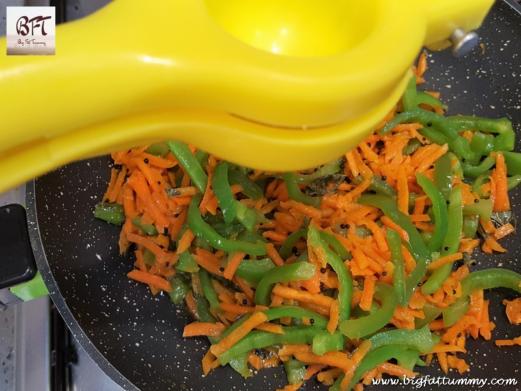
Quick check: width of the grated carrot located at (238, 333)? (Unit: millimeters) 5 millimeters
How do the green capsicum strip located at (271, 340) and the grated carrot located at (238, 333) compare in size? Which is bigger? the green capsicum strip
